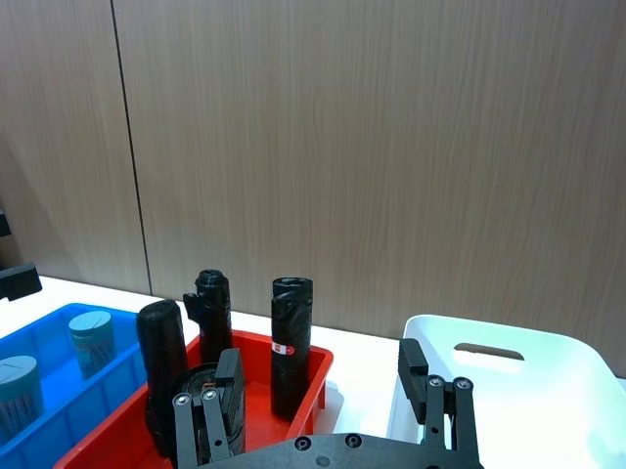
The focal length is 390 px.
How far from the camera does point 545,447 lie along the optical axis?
0.412m

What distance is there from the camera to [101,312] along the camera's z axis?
1.681 feet

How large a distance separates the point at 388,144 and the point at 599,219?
11.10 inches

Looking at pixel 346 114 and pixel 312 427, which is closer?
pixel 312 427

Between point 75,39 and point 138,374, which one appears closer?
point 138,374

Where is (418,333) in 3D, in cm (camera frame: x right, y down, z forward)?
(12.6, 11.7, 45.4)

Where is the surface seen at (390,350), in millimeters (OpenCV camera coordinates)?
(123, 178, 593)

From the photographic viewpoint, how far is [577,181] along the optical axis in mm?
476

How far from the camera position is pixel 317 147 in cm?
56.3

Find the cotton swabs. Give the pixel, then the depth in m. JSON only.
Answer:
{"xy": [91, 335], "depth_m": 0.479}

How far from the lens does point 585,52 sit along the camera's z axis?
17.13 inches

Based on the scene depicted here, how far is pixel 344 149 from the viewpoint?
55.2 centimetres

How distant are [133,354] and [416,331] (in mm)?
337

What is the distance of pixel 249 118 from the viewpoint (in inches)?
22.89

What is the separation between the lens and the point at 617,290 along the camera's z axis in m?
0.501

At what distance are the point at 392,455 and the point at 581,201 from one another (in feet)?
1.667

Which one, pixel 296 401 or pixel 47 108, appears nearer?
pixel 296 401

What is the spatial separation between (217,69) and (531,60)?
0.421 metres
